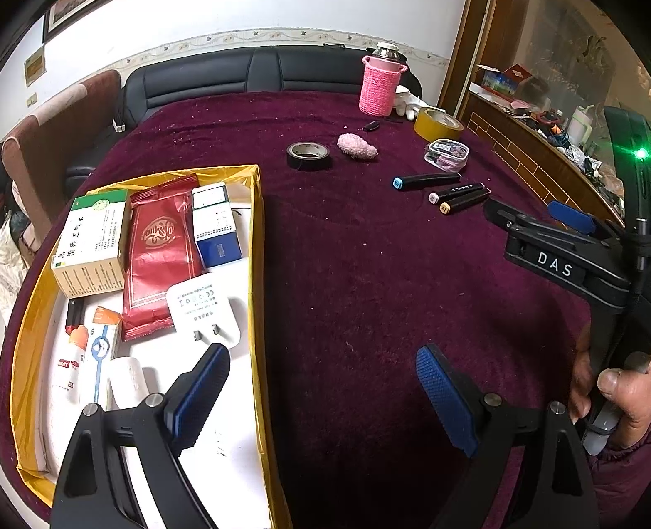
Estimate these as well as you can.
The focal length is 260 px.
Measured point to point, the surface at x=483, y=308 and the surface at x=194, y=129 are 52.4 centimeters apart.
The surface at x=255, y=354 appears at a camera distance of 12.5 centimeters.
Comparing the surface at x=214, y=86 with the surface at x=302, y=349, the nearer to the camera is the surface at x=302, y=349.
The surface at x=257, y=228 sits 19.9 centimeters from the camera.
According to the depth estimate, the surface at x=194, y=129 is 38.4 centimeters from the camera.
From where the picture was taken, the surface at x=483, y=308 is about 21.3 centimeters away.
